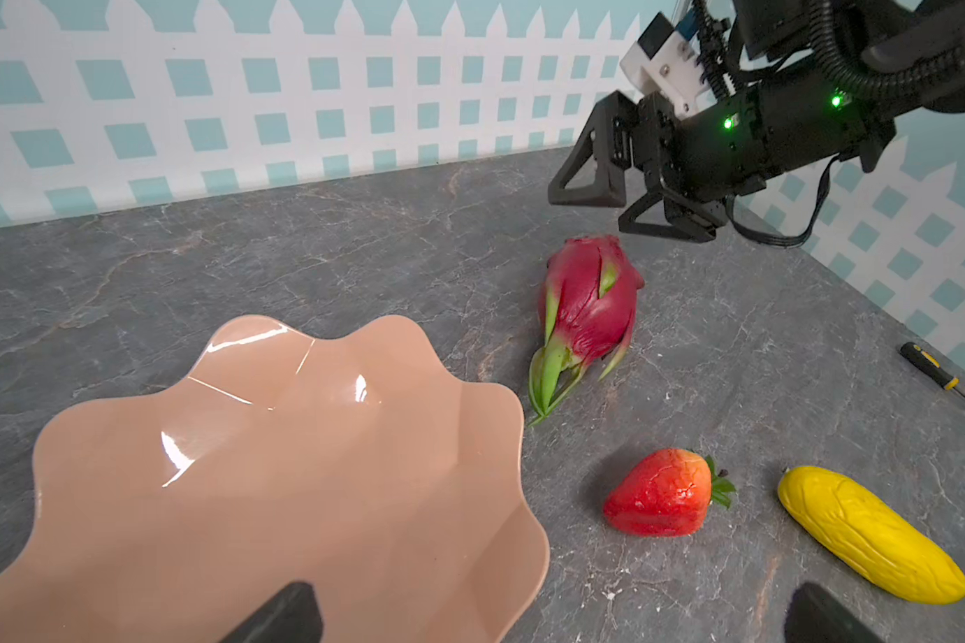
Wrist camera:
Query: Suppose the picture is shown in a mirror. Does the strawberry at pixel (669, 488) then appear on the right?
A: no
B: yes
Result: A
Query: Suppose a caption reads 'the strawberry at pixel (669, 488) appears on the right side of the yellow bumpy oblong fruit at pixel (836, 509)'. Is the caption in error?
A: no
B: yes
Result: B
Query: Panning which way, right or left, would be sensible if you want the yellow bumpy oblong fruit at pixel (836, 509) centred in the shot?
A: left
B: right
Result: B
